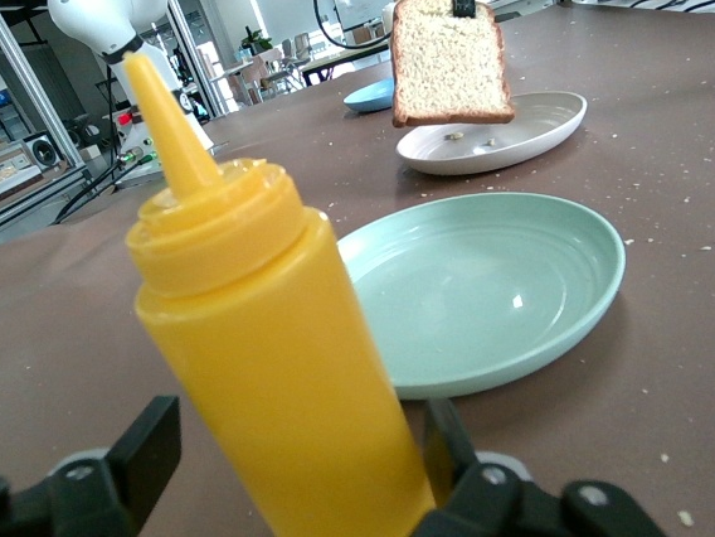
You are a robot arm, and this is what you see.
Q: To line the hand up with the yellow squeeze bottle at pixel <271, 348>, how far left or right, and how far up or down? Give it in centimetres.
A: Jog 0.3 centimetres to the left and 4.5 centimetres up.
